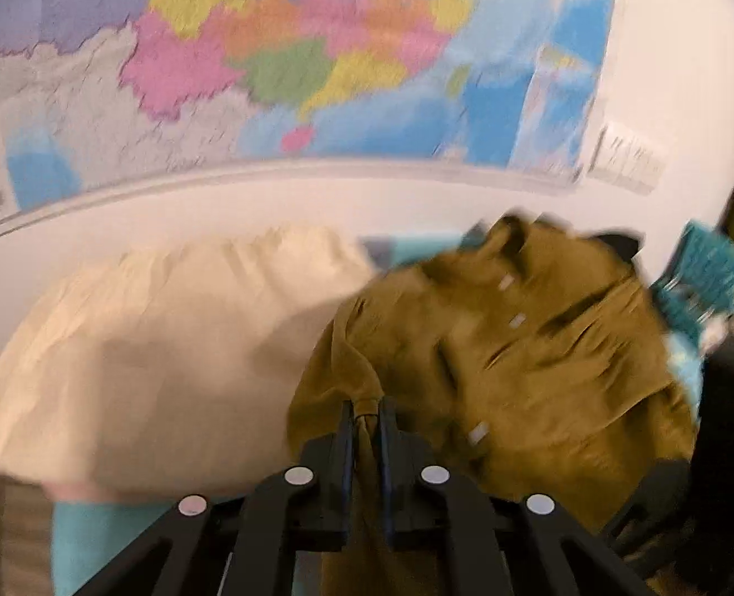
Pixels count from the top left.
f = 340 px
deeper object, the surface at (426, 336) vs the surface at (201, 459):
the surface at (426, 336)
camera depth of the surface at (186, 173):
12.8 inches
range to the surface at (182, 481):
8.1 inches
